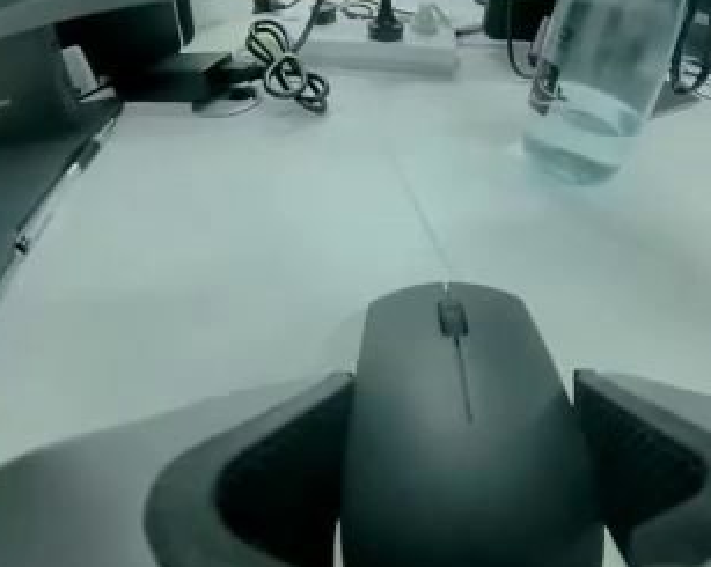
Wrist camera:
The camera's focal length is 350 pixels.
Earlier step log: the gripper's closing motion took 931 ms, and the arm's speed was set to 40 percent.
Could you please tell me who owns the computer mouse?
The photo can't show that.
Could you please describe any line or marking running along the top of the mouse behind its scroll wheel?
A thin dark line runs straight back from the scroll wheel.
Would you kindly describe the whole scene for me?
A dark computer mouse is held between two gripper fingers above or on a pale desk. Further back are a clear container with some liquid in it, a bundled cable and a white power strip with plugs in it. Dark equipment and a pen are on the left side.
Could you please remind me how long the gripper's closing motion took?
The gripper's closing motion took 931 ms.
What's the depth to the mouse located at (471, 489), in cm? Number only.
8.6
